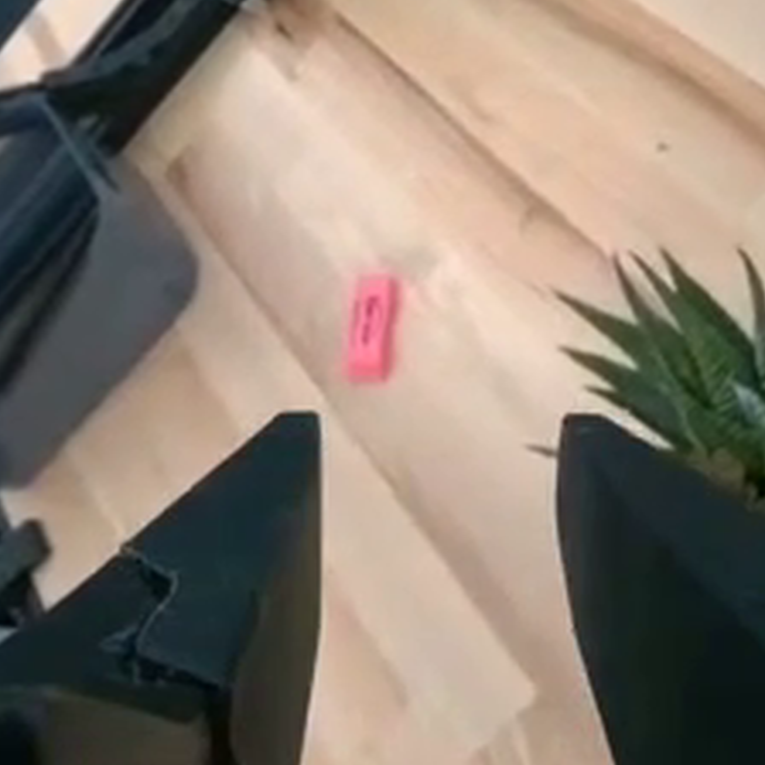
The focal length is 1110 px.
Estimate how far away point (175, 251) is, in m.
0.595
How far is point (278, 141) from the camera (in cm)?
61.2
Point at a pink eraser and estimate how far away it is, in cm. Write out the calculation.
Pixel: (373, 309)
Endpoints: (365, 381), (377, 276)
Size in pixels = sqrt((377 - 365)**2 + (381 - 276)**2) = 106 px
Real size ~ 5.1 cm
Depth = focal length * real size / size in pixels = 1110 * 5.1 / 106 = 53.4 cm
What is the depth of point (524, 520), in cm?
44.9
